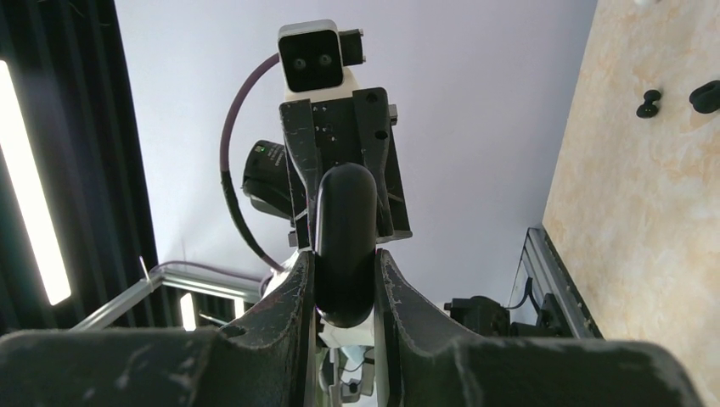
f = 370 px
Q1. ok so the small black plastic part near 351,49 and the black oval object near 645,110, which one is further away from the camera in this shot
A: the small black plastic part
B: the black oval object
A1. B

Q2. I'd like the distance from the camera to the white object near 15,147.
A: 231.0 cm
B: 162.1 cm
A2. B

